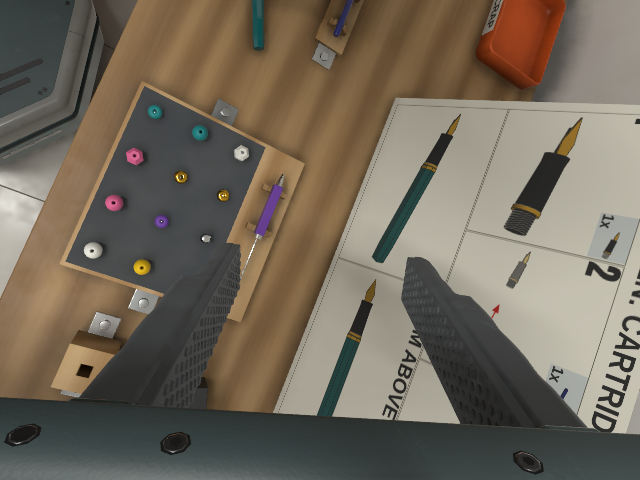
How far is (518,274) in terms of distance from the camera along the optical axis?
369 mm

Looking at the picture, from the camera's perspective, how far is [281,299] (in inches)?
18.56

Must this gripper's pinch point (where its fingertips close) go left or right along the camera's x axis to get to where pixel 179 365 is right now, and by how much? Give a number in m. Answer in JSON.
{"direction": "left", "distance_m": 0.038}

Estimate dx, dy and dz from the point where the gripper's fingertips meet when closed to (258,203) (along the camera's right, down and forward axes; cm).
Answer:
(-6.8, -5.6, 23.6)

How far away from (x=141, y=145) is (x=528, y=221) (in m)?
0.373

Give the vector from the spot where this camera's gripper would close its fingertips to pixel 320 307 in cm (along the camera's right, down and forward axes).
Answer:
(-0.1, 6.2, 26.9)

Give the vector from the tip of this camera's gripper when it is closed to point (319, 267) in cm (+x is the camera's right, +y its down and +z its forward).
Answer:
(-0.2, 1.6, 27.9)

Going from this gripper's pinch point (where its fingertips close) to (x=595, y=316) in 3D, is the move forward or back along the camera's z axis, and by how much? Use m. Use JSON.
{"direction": "forward", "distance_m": 0.121}

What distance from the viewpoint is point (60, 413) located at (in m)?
0.070

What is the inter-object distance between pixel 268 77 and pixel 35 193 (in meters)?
0.899

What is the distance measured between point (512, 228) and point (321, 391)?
0.844 ft

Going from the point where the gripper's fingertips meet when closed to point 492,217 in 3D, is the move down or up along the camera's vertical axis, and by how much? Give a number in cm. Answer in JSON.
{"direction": "up", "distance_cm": 3.8}

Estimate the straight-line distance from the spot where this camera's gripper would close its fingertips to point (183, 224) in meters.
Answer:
0.253

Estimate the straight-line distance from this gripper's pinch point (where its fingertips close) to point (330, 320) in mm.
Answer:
267

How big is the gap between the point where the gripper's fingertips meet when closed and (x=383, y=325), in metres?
0.240

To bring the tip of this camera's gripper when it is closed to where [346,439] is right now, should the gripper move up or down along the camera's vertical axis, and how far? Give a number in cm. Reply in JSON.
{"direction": "down", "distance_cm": 1.8}

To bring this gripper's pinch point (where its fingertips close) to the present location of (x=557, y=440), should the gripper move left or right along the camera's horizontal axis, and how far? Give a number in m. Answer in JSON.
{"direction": "right", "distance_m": 0.042}

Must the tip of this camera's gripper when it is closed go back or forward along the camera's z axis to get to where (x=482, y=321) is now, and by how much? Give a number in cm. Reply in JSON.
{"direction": "back", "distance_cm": 6.6}

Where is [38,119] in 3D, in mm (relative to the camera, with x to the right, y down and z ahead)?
(-575, -246, 836)

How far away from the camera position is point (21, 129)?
32.74 inches
